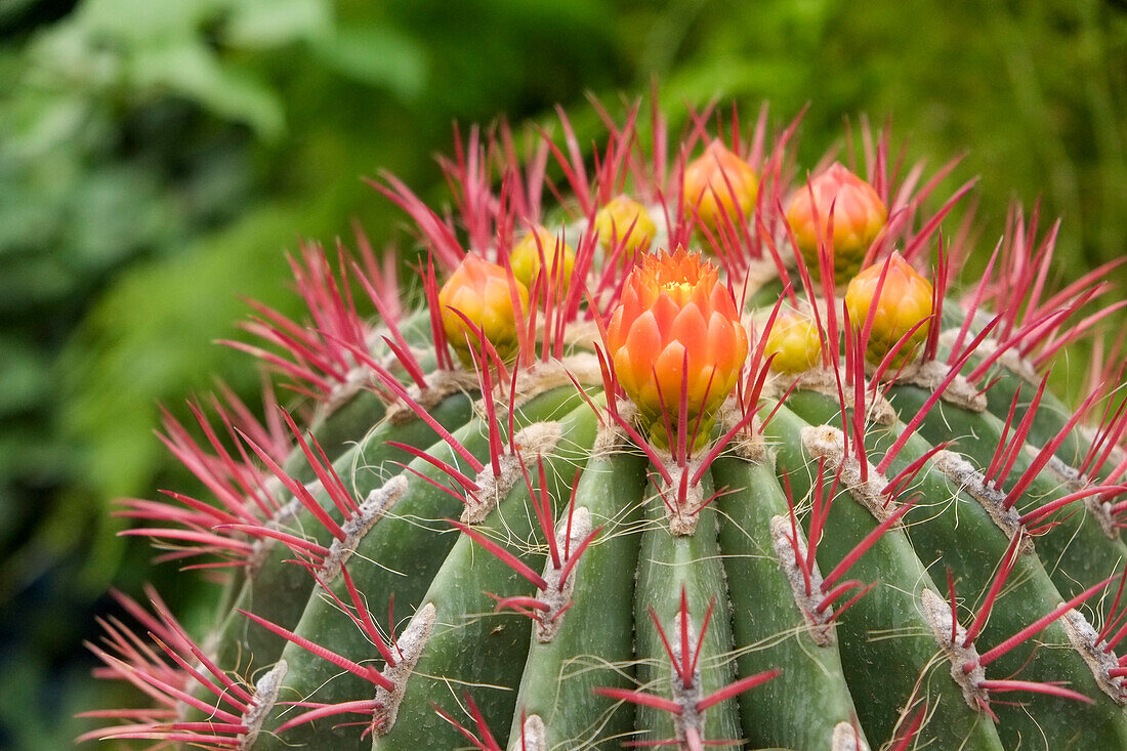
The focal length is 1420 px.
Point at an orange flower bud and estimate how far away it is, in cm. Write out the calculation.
Position in the image: (676, 336)
Endpoints: (665, 442), (672, 255)
Size in pixels = sqrt((672 - 665)^2 + (442 - 255)^2) = 187 px
Physical size: about 4.0 cm
Distance = focal length * physical size / size in pixels = 1420 * 4.0 / 187 = 30.4 cm
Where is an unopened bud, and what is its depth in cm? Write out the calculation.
Position in the image: (846, 219)
Endpoints: (835, 278), (838, 163)
Size in pixels = sqrt((838 - 835)^2 + (278 - 163)^2) = 115 px
Physical size: about 3.0 cm
Distance = focal length * physical size / size in pixels = 1420 * 3.0 / 115 = 37.0 cm
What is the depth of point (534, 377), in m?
0.340
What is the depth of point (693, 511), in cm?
30.3
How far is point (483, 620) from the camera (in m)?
0.309
